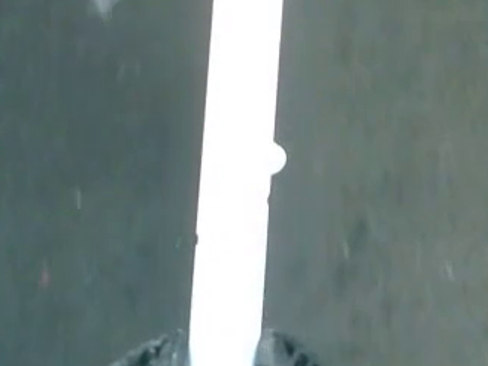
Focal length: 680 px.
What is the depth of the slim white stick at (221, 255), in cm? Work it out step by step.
Actual size ≈ 1.4 cm
Edges: (195, 253), (264, 259)
Size in pixels = √((264 - 195)² + (259 - 253)²) = 69 px
Distance from the camera = focal length × actual size / size in pixels = 680 × 1.4 / 69 = 13.8 cm
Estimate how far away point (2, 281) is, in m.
0.19
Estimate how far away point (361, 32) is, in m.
0.18
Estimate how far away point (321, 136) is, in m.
0.18
